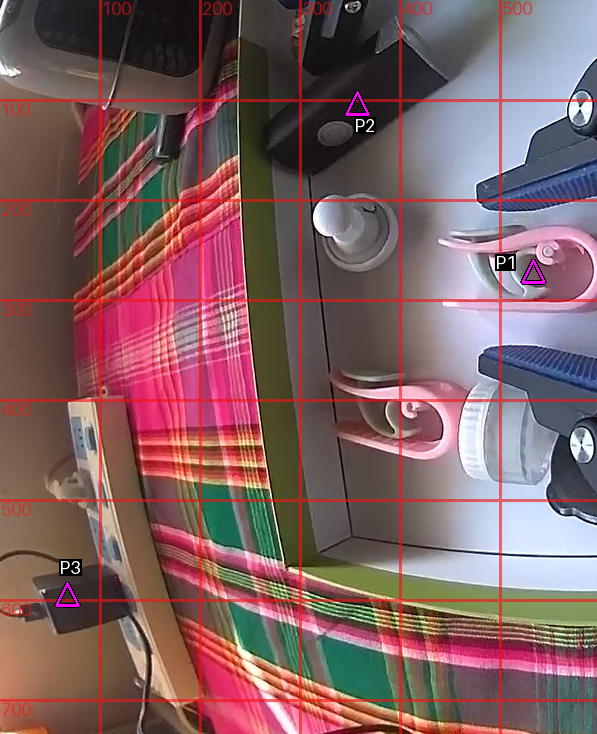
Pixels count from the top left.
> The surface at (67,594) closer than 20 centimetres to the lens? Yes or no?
no
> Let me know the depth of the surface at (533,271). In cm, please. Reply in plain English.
That's 10.6 centimetres.
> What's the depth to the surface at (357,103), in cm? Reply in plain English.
I'd say 13.3 centimetres.
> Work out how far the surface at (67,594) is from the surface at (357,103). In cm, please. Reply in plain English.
roughly 35.0 centimetres
